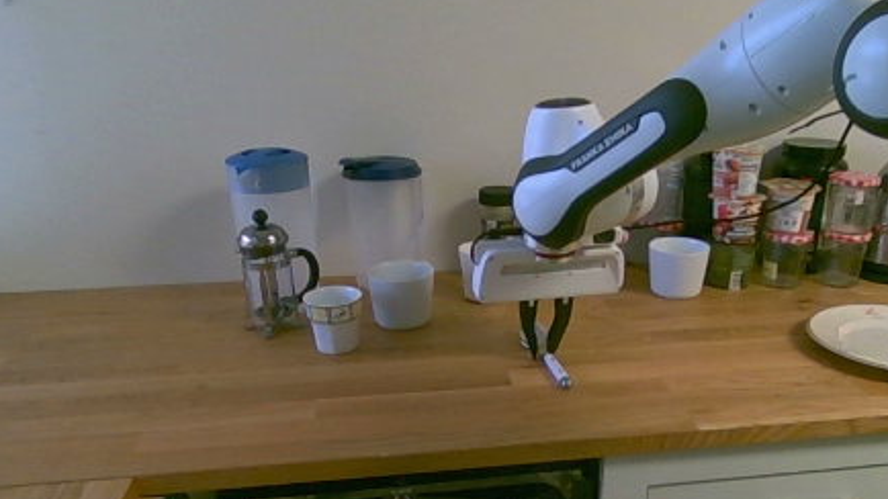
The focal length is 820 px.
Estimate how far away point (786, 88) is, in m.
0.70
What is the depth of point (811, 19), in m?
0.66
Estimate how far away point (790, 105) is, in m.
0.71
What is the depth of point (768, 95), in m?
0.71
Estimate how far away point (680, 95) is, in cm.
73.2
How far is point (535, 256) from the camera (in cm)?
103.6
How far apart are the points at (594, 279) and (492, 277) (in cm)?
13.8
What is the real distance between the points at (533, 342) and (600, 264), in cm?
14.0
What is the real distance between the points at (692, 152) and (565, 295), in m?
0.34
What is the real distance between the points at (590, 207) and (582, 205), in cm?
0.9
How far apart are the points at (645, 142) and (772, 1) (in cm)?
15.5
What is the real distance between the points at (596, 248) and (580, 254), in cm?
2.2
